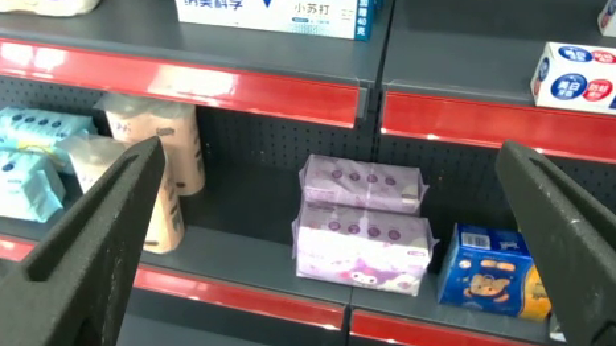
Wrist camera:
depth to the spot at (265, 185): 88.1 centimeters
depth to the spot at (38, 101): 94.4 centimeters
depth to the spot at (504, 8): 53.9 centimeters
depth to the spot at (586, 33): 48.8 centimeters
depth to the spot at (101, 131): 92.8 centimeters
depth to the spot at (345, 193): 73.0 centimeters
